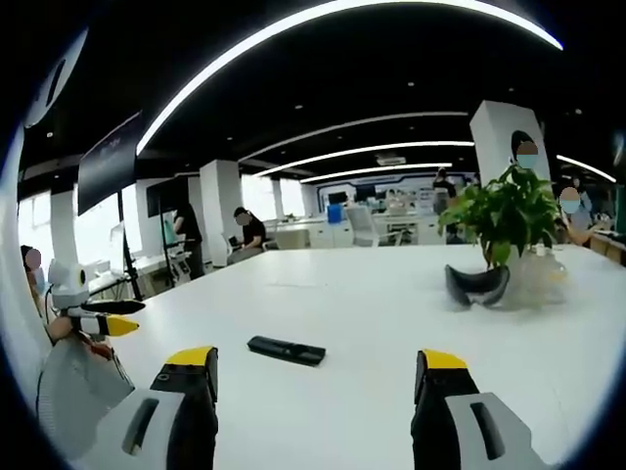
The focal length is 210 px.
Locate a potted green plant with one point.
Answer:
(504,211)

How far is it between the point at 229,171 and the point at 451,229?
161.83 inches

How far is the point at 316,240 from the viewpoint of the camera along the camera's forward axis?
2.973 metres

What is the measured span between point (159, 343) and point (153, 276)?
2.163 m

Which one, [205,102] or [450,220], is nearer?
[450,220]

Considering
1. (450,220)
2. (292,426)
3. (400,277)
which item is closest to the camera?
(292,426)

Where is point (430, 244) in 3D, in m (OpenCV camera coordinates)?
(1.467, -0.074, 2.328)

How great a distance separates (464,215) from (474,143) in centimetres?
334.1

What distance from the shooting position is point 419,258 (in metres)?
0.781

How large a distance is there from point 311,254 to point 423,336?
878 mm

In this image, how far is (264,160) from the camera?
4604 mm

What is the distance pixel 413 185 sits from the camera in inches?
180.90

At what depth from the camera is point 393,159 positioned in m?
4.692

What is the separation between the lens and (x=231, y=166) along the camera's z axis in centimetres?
384.4

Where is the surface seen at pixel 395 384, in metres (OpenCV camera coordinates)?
(0.111, 0.185, 0.225)

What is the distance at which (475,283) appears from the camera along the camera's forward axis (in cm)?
38.4

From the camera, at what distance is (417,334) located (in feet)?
1.068

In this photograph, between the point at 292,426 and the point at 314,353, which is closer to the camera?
the point at 292,426
